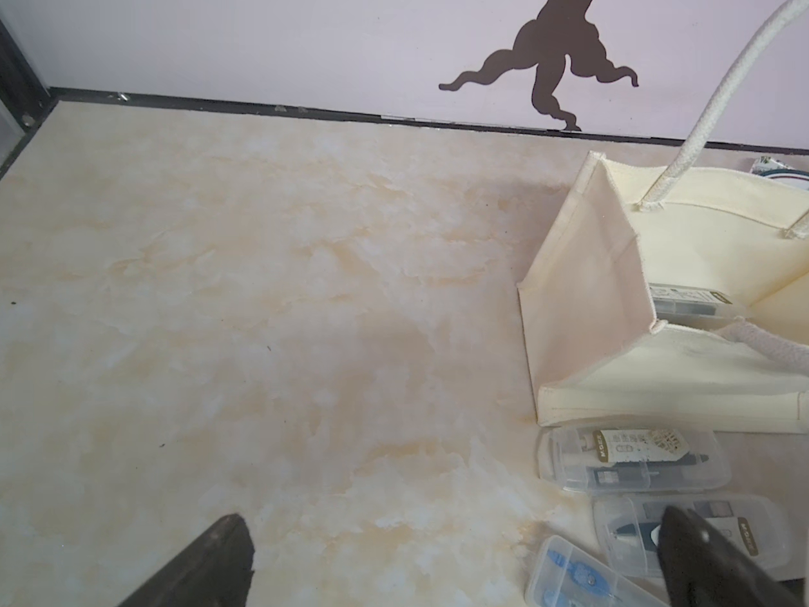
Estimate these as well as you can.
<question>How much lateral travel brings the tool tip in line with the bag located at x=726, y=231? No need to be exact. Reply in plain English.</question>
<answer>It comes to 21 cm to the right.</answer>
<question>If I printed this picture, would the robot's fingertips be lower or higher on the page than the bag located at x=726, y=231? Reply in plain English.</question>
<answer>The robot's fingertips are lower in the picture.</answer>
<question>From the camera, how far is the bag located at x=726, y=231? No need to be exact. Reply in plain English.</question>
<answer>Close to 33 cm.</answer>
